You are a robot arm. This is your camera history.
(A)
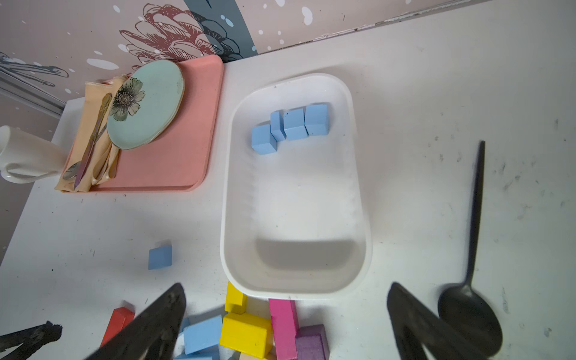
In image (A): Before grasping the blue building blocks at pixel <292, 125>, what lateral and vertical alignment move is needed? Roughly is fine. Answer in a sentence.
Jog 1 cm right and 2 cm up.
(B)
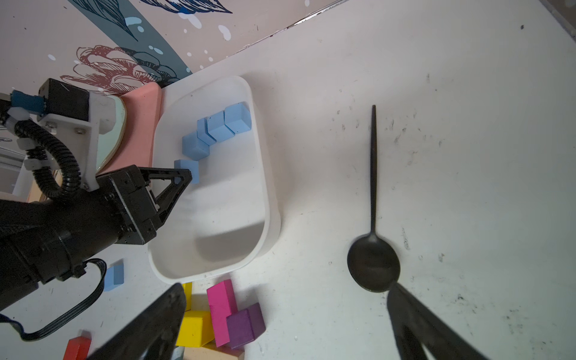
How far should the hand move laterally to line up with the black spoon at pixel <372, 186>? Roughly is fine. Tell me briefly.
10 cm right.
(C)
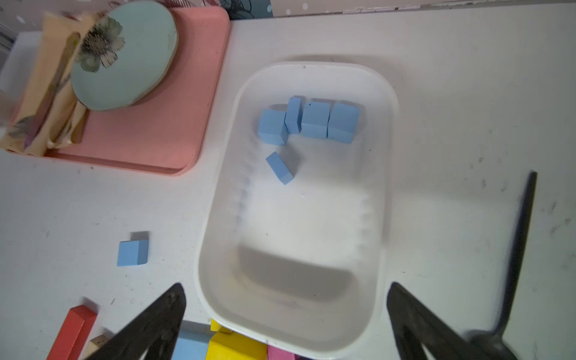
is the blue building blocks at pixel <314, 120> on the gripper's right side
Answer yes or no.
Yes
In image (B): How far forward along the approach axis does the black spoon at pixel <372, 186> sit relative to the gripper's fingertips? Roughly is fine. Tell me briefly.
Approx. 15 cm.
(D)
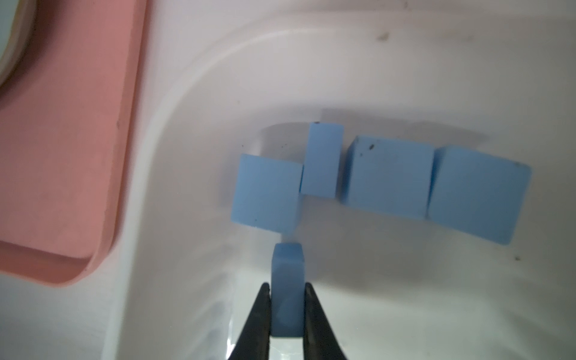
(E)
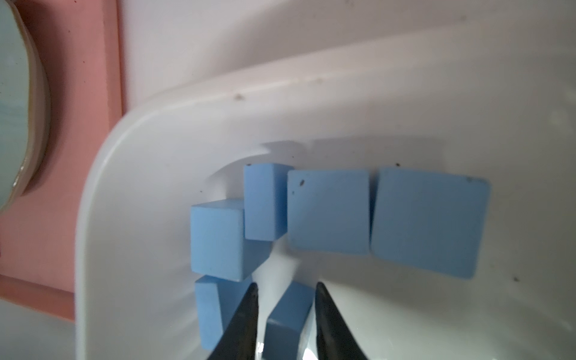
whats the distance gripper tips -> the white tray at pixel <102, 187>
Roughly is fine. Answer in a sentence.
That's about 8 cm.
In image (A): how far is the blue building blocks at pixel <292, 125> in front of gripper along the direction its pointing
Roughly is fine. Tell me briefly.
23 cm from the fingertips.
